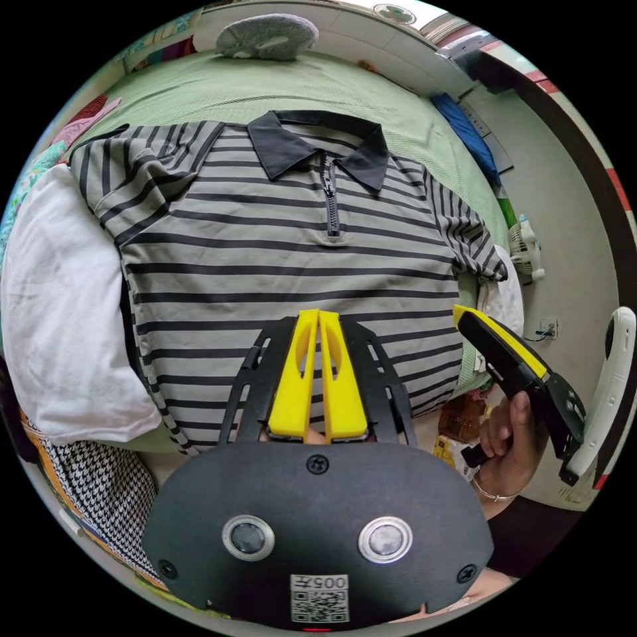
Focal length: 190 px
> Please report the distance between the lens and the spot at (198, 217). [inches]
~8.1 in
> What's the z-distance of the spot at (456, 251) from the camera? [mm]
~335 mm
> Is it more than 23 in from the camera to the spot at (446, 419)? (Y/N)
Y
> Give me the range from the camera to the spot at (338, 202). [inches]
~11.1 in
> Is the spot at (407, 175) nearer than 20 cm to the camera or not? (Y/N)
N
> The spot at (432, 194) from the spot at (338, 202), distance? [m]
~0.293 m
